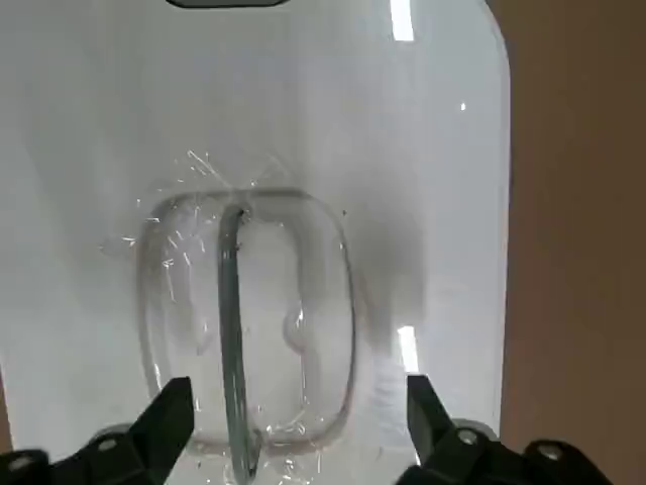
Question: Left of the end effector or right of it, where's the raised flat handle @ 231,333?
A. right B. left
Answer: B.

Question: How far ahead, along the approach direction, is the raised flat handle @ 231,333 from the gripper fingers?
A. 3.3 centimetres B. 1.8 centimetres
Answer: B.

